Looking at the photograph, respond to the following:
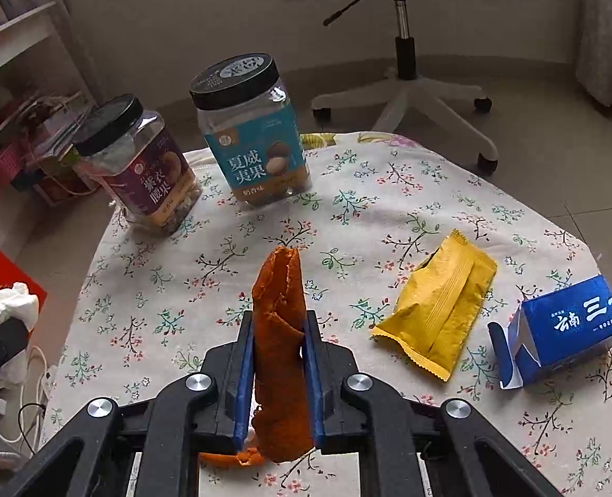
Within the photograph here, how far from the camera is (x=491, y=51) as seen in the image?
95.0 centimetres

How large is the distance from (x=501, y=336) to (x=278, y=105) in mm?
280

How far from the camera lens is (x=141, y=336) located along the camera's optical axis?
302 millimetres

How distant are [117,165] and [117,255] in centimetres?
14.2

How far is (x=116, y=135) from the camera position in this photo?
27.8 cm

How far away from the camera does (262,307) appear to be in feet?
0.353

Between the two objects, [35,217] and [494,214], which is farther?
[35,217]

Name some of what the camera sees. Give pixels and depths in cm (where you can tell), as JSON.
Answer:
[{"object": "teal jar", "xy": [253, 137], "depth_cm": 30.5}, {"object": "opened blue carton", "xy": [558, 330]}, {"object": "yellow wrapper", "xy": [438, 309], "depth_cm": 24.3}, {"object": "table", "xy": [386, 194], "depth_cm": 34.9}, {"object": "peel", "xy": [282, 351], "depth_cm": 10.5}, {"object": "purple jar", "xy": [141, 173], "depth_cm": 31.7}]

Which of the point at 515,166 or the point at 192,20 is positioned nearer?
the point at 515,166

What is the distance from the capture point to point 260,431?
10.7 centimetres

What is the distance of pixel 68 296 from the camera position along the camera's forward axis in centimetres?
73.5

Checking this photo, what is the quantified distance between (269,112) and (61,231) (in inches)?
43.09

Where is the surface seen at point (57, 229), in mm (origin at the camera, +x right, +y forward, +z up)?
(-949, 963, 71)

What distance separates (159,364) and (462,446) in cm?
29.4

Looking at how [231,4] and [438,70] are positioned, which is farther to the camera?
[438,70]

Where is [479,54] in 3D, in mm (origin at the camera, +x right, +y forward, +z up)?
(707, 973, 759)

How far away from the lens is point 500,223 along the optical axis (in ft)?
1.055

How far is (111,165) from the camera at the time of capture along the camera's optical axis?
29.4cm
